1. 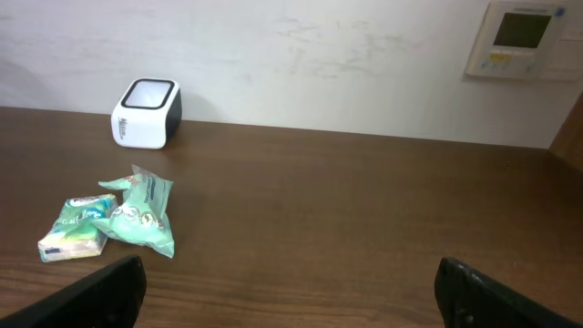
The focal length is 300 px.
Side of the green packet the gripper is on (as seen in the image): right
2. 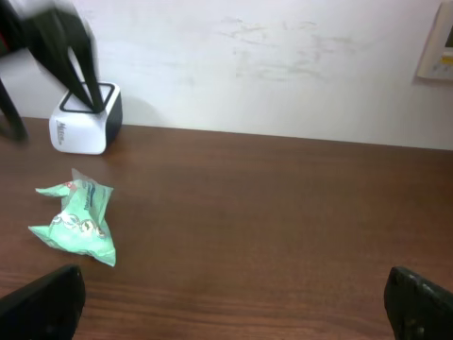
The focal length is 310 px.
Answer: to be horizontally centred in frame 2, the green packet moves right.
